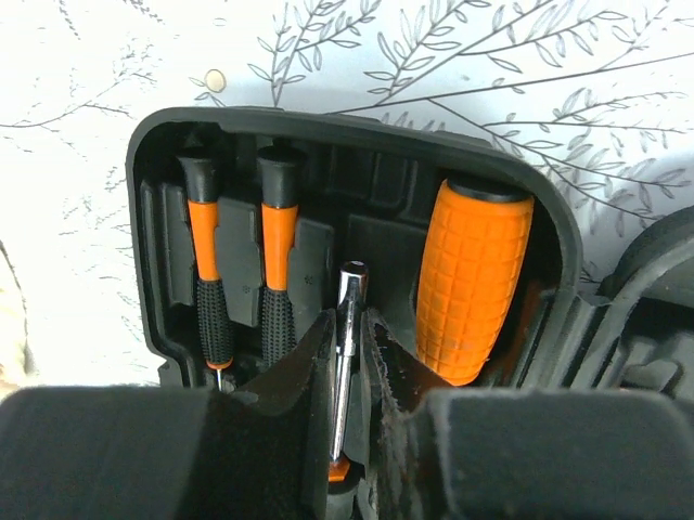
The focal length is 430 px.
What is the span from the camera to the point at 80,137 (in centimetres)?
18.0

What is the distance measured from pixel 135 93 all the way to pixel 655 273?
0.183 meters

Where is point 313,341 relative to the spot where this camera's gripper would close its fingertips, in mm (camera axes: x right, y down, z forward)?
(-9, 1, -42)

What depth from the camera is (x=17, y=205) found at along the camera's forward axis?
0.712ft

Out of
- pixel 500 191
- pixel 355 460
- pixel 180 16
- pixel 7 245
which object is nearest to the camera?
pixel 500 191

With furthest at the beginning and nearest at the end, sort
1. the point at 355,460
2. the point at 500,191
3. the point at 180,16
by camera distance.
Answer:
the point at 355,460, the point at 180,16, the point at 500,191

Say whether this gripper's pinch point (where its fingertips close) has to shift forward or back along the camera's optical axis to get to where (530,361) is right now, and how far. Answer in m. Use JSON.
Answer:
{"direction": "back", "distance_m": 0.022}

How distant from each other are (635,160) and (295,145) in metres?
0.099

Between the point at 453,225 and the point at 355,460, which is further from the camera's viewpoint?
the point at 355,460

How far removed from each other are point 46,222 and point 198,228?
122mm

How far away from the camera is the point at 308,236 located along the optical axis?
13.6 cm

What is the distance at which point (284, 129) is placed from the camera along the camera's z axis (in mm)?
124

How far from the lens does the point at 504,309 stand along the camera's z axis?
126mm

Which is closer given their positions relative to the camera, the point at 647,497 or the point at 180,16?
the point at 647,497

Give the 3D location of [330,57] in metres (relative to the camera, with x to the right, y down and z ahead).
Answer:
(-0.006, -0.064, 0.130)

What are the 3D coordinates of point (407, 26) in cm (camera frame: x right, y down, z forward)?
(1.6, -6.7, 11.8)

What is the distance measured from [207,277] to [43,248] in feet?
0.425

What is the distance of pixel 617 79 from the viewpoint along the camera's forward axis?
0.352ft

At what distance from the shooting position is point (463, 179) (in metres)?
0.115

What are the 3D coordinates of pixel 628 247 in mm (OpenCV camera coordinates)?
(82, -5, 124)

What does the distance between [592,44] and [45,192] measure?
23.3 centimetres

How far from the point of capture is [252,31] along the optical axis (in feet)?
0.440

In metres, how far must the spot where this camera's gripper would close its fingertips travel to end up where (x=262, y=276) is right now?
0.034

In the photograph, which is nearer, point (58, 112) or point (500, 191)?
point (500, 191)

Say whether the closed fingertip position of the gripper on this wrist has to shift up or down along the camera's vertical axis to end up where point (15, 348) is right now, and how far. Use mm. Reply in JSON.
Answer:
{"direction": "down", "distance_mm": 37}

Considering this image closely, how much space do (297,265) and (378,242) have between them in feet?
0.094

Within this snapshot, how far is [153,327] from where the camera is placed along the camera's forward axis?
174 millimetres
